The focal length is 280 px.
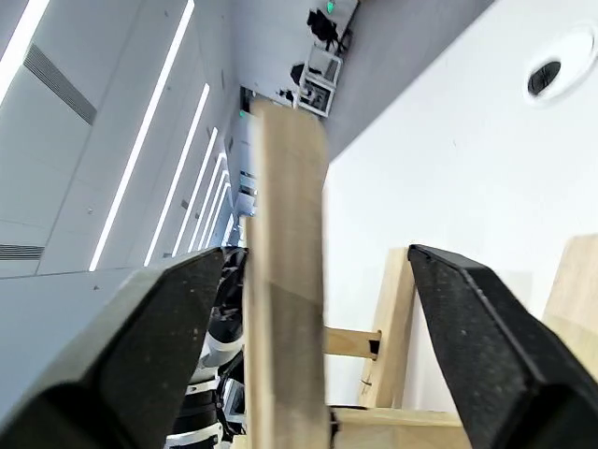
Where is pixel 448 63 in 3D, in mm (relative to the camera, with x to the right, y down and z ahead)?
(190, -240, 389)

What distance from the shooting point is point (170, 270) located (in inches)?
2.52

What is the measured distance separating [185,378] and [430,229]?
0.306 metres

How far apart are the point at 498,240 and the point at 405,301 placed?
11.3cm

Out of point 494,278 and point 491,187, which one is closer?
point 494,278

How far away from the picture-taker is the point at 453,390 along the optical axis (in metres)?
0.073

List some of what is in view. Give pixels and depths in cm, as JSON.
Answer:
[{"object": "crossbar", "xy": [351, 342], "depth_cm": 31.2}]

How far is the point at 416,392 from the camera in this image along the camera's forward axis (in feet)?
0.908

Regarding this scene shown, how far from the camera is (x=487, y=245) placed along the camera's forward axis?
0.242 metres

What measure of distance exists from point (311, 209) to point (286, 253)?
17mm

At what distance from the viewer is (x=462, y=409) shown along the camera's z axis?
6.9cm

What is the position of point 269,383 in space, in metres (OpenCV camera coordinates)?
(-0.011, 0.040, 0.078)

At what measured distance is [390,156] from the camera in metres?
0.487

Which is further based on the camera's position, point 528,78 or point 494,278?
point 528,78

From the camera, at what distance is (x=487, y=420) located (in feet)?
0.201

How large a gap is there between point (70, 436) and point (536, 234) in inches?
10.02

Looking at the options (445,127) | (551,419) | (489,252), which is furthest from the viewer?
(445,127)

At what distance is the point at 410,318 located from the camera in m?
0.307
